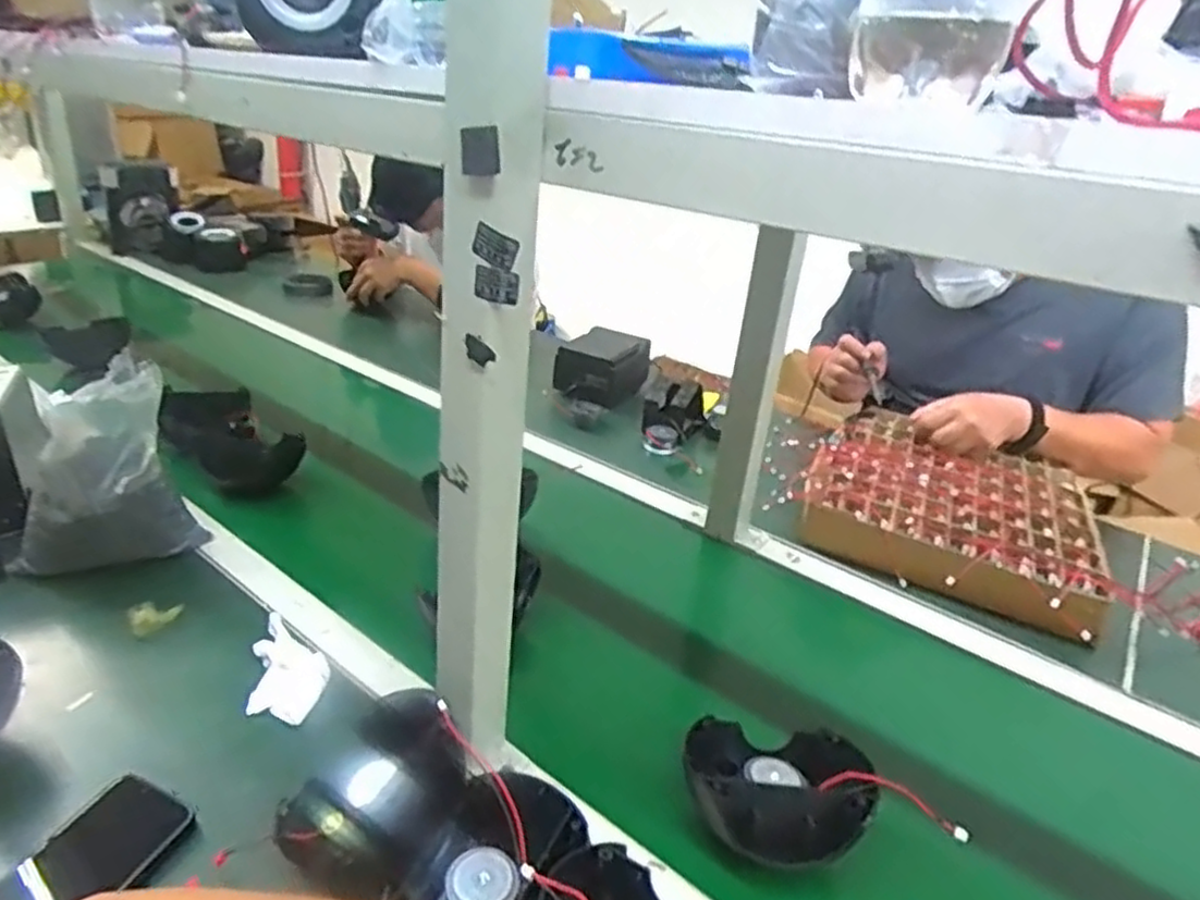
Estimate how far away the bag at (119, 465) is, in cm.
76.5
